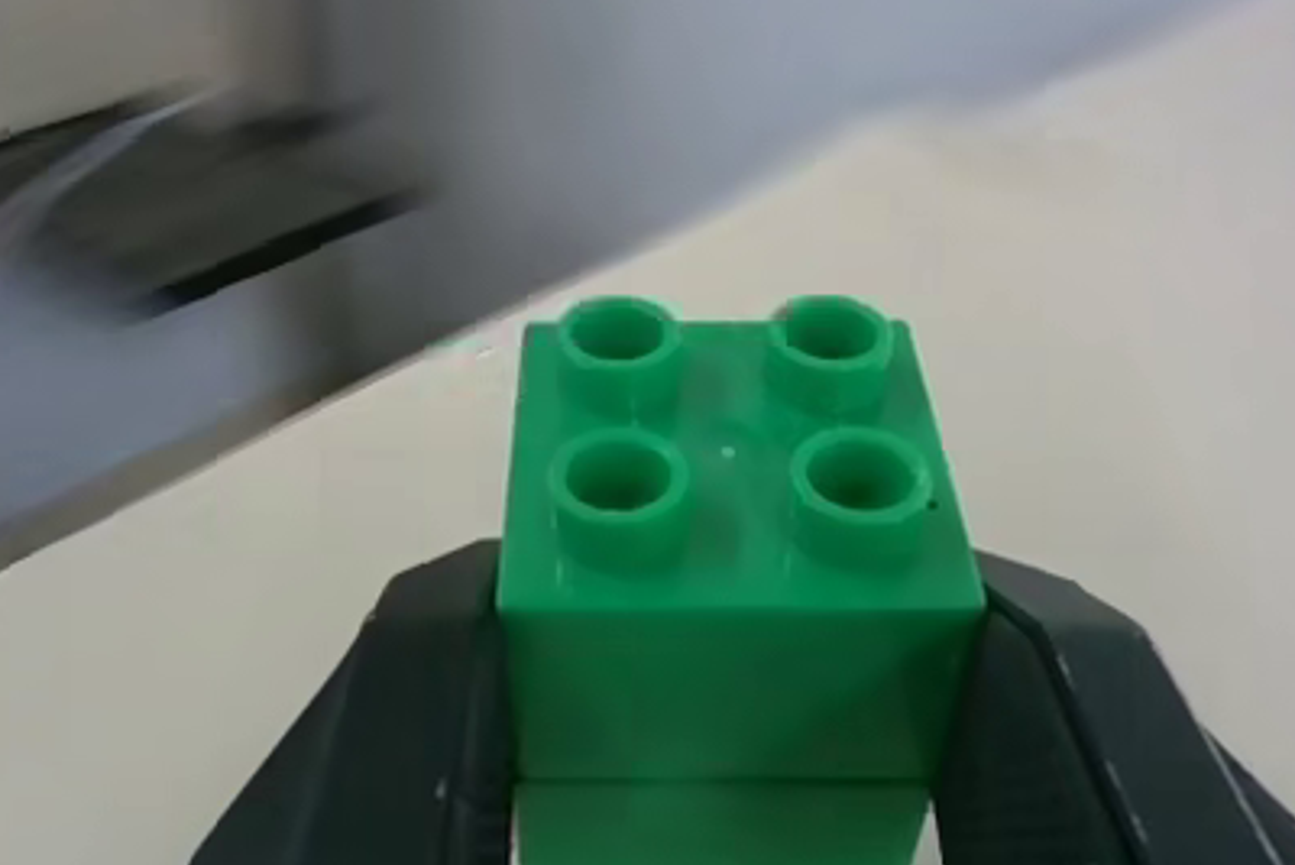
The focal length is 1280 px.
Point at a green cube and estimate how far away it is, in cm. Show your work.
Pixel: (730, 575)
Edges: (496, 602), (985, 602)
Apparent span = 985 − 496 = 489 px
True span ≈ 3.1 cm
Distance = focal length × true span / apparent span = 1280 × 3.1 / 489 = 8.1 cm
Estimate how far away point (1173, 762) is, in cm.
6.7
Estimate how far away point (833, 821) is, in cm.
9.6
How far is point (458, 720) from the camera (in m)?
0.071
